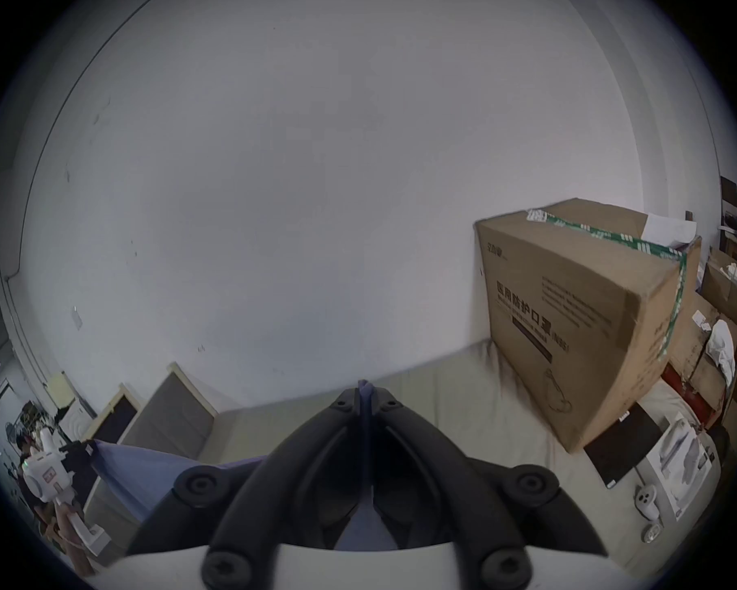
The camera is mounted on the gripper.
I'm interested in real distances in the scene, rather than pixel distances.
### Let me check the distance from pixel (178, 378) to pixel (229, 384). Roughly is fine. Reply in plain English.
Going straight from pixel (178, 378) to pixel (229, 384) covers 30 cm.

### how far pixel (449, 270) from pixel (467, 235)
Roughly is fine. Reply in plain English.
Measured point to point, pixel (449, 270) and pixel (467, 235) are 14 cm apart.

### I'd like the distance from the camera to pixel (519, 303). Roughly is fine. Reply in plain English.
Pixel (519, 303) sits 60 cm from the camera.

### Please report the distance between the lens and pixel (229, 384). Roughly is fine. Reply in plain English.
Pixel (229, 384) has a depth from the camera of 97 cm.

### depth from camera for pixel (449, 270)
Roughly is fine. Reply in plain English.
The camera sees pixel (449, 270) at a depth of 79 cm.

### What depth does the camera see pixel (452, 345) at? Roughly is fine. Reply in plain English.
The distance from the camera to pixel (452, 345) is 92 cm.

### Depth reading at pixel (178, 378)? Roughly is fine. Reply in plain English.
Seen from the camera, pixel (178, 378) lies at a depth of 88 cm.

